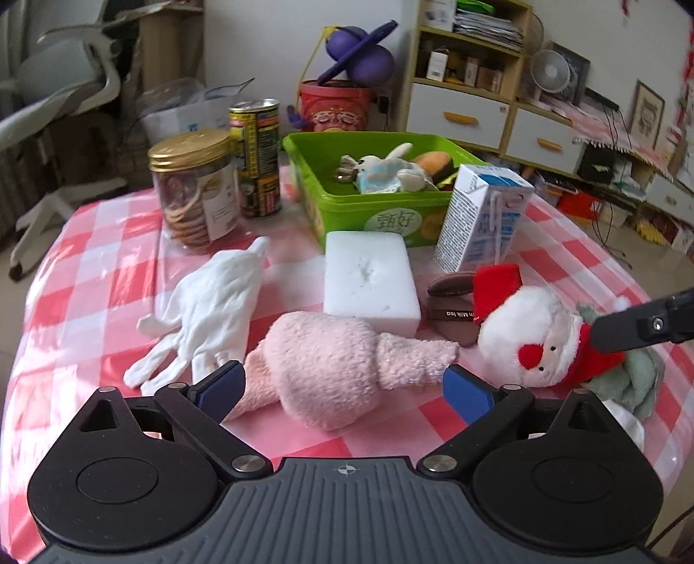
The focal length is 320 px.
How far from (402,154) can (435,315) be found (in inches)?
8.05

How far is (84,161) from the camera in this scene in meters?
1.132

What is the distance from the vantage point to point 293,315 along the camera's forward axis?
0.655 feet

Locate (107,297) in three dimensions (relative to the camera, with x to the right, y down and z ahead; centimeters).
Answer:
(-23.2, 0.4, 25.3)

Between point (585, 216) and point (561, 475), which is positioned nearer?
point (561, 475)

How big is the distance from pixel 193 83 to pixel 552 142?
1.340 metres

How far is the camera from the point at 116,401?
0.074 metres

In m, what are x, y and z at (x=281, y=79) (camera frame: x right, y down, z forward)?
(-0.263, -0.870, 1.099)

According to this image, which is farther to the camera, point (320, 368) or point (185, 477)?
point (320, 368)

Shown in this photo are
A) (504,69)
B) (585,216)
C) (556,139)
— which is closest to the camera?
(504,69)

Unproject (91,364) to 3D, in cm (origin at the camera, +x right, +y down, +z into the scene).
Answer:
(-20.9, 5.9, 20.0)

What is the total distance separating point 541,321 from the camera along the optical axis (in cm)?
17.6

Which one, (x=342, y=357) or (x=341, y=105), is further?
(x=341, y=105)

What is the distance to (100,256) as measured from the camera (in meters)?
0.295

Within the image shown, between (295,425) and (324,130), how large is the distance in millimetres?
1072

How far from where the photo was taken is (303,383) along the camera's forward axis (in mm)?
162

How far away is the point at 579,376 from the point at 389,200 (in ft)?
0.707

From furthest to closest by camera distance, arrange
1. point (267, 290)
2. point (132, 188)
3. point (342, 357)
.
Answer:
point (132, 188), point (267, 290), point (342, 357)

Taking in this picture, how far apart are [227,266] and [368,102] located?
1042 millimetres

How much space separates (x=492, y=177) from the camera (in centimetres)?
24.4

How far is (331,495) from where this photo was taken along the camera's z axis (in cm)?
5.1

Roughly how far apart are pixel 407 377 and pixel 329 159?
366 millimetres

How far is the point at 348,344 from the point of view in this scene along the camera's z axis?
0.162 meters
